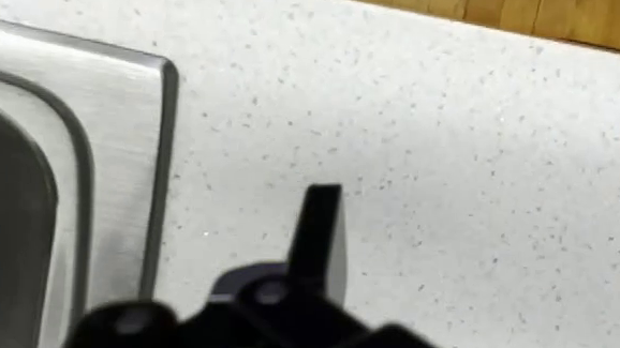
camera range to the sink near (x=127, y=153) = 38.1 cm.
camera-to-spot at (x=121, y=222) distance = 39.0 cm.
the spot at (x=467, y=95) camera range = 37.7 cm.
